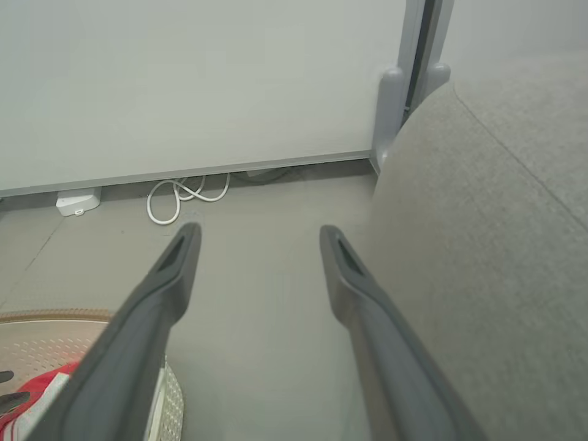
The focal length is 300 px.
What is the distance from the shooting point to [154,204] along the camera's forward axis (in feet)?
2.225

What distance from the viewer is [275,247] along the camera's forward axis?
575 mm

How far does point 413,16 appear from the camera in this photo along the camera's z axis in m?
0.472

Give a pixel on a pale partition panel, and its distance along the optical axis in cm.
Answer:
[149, 92], 51.0 cm

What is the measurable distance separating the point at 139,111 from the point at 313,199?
39.0 centimetres

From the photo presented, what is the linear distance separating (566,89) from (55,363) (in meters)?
0.596

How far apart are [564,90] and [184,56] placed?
0.488 meters

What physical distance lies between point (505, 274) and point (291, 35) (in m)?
0.464

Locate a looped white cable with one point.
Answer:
(179,198)

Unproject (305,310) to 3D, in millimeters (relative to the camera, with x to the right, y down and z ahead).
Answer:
(17, 143, 481)

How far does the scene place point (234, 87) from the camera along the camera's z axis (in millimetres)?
520

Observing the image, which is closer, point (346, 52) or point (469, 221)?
point (469, 221)

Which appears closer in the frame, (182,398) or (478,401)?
(478,401)

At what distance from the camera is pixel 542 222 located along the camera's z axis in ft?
0.490

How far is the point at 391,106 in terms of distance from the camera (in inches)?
22.41

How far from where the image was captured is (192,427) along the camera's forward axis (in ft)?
1.204

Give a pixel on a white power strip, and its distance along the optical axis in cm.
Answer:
(79, 201), 66.2 cm

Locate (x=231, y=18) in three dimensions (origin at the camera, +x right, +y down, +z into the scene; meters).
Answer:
(-0.095, -0.312, 0.445)

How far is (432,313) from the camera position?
210 millimetres

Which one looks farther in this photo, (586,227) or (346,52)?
(346,52)
